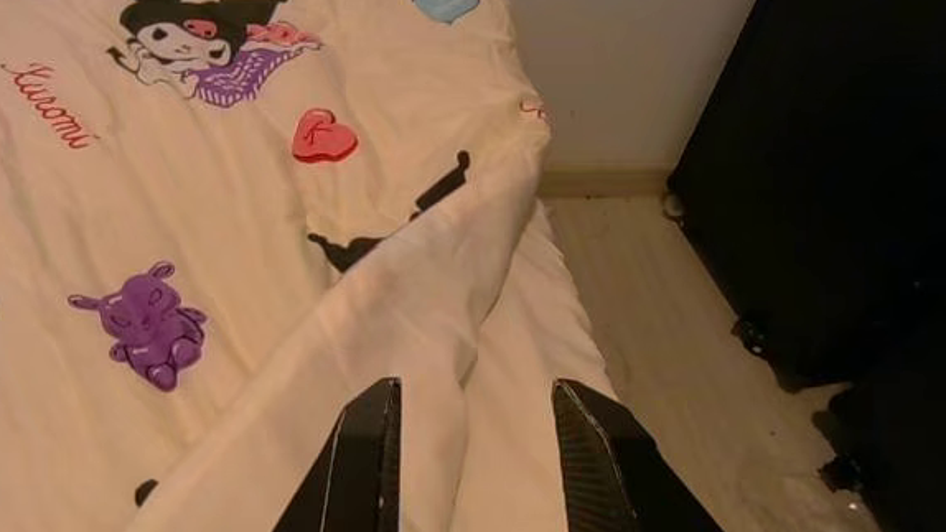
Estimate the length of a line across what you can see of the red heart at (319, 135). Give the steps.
Physical size ~ 5.9 cm
Edges: (295, 135), (355, 135)
Apparent size = 355 - 295 = 60 px
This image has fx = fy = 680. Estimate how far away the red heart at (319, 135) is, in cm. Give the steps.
Distance = focal length * physical size / apparent size = 680 * 5.9 / 60 = 66.9 cm
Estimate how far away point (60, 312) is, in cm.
50.2
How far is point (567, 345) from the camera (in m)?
0.528
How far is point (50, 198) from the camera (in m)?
0.578
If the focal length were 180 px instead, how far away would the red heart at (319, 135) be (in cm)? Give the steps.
Distance = focal length * physical size / apparent size = 180 * 5.9 / 60 = 17.7 cm
